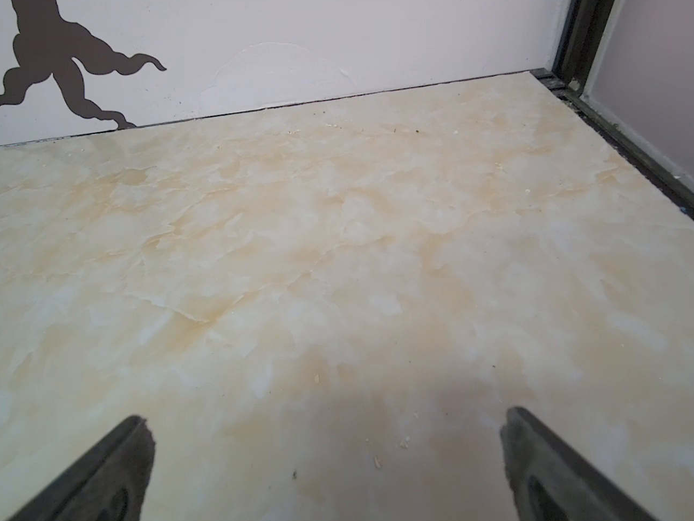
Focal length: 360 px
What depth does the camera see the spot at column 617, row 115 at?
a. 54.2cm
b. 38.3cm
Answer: b.
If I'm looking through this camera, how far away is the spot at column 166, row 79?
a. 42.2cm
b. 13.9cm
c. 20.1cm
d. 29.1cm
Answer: a.
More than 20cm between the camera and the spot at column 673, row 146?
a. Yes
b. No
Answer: a.
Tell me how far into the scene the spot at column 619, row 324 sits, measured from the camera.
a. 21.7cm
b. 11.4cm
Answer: a.
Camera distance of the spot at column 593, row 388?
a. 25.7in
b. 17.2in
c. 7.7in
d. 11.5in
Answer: c.
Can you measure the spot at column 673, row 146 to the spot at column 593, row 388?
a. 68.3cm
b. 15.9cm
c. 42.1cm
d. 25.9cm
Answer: d.
